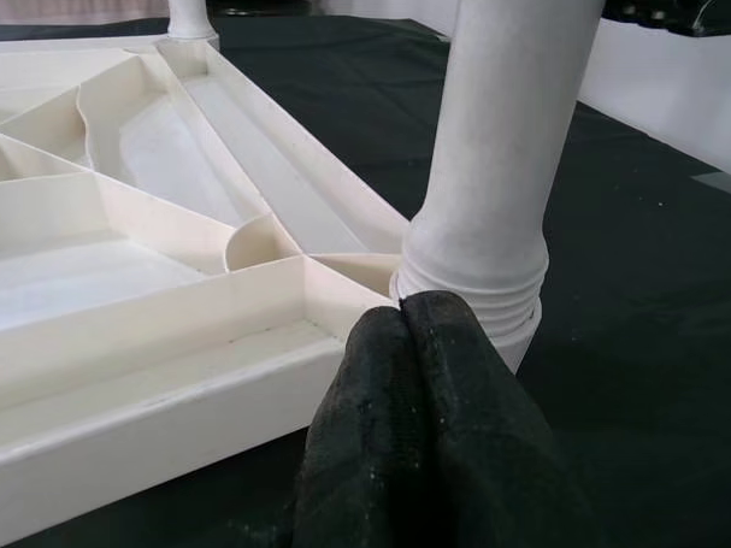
[request] What's the z-distance of the spot at pixel (346,441) from the camera?
a: 14.8 centimeters b: 6.1 centimeters c: 22.9 centimeters d: 9.5 centimeters
[reply] b
[request] how far away is the screw collar at pixel (478,275) from the camera in this shot
a: 23.2 centimeters b: 15.9 centimeters
[reply] b
[request] Tell me how far it is between the spot at pixel (526,317) and the screw collar at pixel (478,275).
a: 3.2 centimeters b: 2.0 centimeters
[reply] a
[request] What is the depth separation between the spot at pixel (626,399) and the spot at pixel (142,65), the farther of the two?
a: 44.4 centimeters b: 20.6 centimeters
[reply] b
[request] Estimate the distance from the camera to the spot at pixel (570,369).
a: 20.9 centimeters b: 58.0 centimeters c: 34.9 centimeters
[reply] a
[request] Of the spot at pixel (390,383) and the spot at pixel (526,317), is the latter farther from the camera?
a: No b: Yes
[reply] b
[request] Kindly provide the distance between the spot at pixel (142,65) and the spot at pixel (570,369).
a: 39.7 centimeters b: 138.1 centimeters c: 74.0 centimeters
[reply] a
